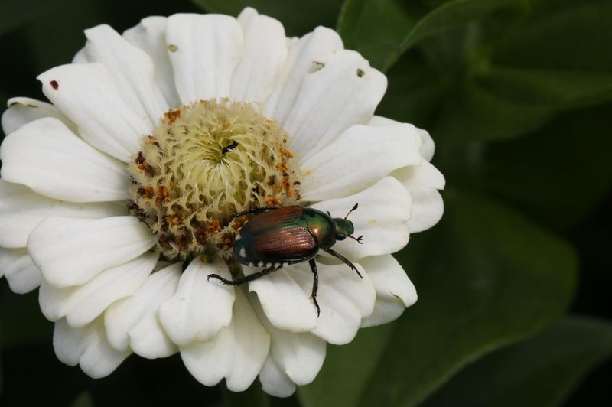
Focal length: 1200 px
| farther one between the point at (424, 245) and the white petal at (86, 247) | The point at (424, 245) |
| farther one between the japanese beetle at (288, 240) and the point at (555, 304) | The point at (555, 304) |
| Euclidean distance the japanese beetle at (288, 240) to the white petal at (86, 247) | 1.8 centimeters |
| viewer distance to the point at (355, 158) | 11.5 centimeters |
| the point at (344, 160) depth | 11.6 centimeters |
